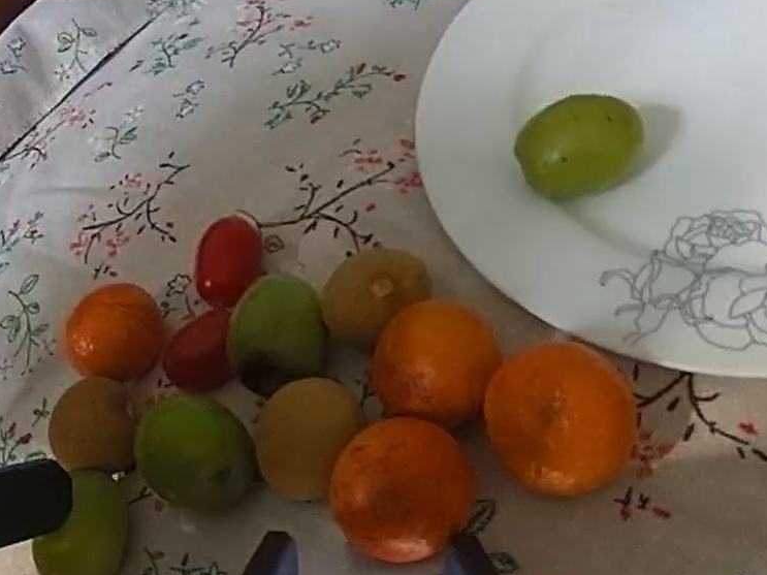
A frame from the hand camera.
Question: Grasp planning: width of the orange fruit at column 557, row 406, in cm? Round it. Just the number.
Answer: 3

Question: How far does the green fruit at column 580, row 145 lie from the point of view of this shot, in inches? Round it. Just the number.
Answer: 7

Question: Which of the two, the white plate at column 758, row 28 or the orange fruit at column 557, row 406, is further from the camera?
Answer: white plate

